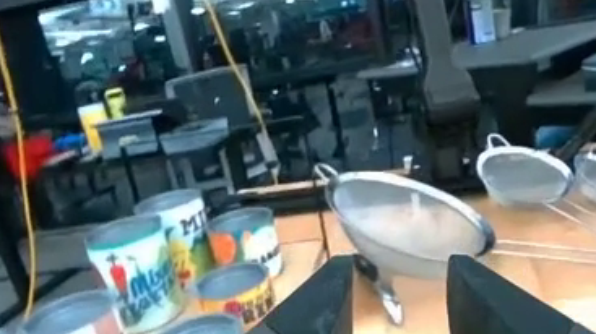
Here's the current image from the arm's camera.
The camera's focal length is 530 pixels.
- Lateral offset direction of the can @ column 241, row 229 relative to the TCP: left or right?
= left
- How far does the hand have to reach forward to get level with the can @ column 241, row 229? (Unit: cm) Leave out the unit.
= 33.8
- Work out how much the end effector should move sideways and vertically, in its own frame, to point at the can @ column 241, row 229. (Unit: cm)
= left 10.9 and down 14.6
